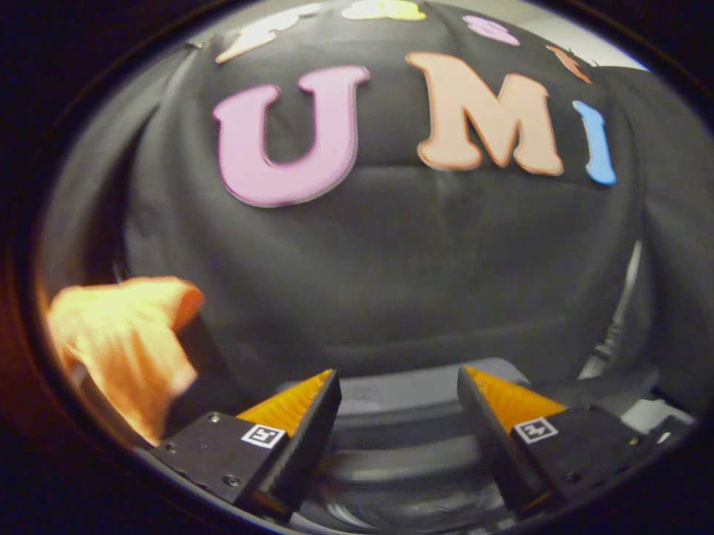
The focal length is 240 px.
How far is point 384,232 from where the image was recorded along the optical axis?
16.39 inches

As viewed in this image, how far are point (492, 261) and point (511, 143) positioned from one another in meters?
0.282

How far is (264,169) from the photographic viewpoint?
0.396 metres

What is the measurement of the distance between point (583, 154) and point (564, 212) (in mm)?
215

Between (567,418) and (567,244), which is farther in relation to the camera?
(567,244)

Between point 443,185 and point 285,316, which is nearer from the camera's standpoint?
point 443,185

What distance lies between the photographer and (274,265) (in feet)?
1.440

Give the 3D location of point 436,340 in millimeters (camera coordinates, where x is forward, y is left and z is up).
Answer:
(474, -165, -179)

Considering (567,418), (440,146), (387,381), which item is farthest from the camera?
(440,146)

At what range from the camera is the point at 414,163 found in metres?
0.378

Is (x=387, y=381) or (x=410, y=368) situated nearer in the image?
(x=387, y=381)

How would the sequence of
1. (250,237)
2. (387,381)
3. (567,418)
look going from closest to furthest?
(567,418) → (387,381) → (250,237)

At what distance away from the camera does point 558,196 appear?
0.378 meters

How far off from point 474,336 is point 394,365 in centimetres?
19.3

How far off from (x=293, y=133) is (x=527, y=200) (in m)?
0.480

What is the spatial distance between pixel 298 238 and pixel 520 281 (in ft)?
1.512

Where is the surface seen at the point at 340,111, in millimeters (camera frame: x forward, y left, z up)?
(356, 48, 323)

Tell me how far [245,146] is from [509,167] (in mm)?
512

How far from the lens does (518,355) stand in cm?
49.3

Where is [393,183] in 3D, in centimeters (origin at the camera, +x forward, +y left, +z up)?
(39.1, -5.6, 16.4)

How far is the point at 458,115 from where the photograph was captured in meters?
0.337

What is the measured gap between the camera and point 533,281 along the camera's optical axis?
0.434 m

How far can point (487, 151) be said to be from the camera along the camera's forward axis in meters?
0.358
